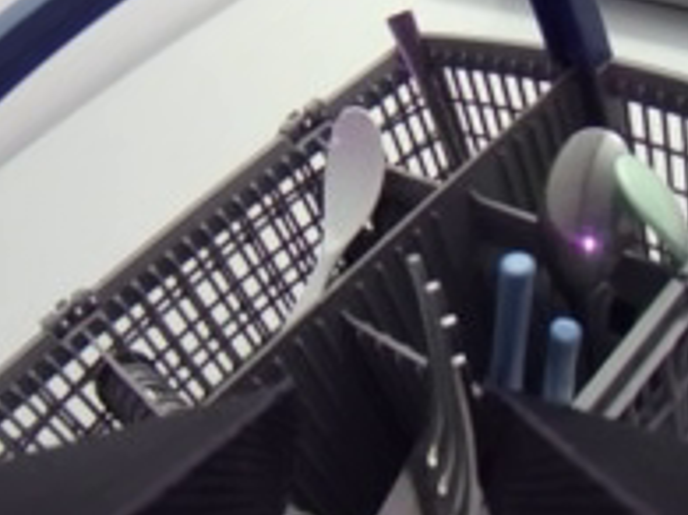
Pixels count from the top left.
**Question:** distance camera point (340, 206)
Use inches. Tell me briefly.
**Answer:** Point (340, 206) has a depth from the camera of 10 inches.

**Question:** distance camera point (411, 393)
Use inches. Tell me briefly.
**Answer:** Point (411, 393) has a depth from the camera of 8 inches.

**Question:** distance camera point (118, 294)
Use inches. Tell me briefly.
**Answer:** Point (118, 294) has a depth from the camera of 9 inches.

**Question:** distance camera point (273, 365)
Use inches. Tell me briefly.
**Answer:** Point (273, 365) has a depth from the camera of 8 inches.

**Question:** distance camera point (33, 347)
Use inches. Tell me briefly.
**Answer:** Point (33, 347) has a depth from the camera of 9 inches.

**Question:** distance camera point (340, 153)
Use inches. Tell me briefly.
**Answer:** Point (340, 153) has a depth from the camera of 10 inches.

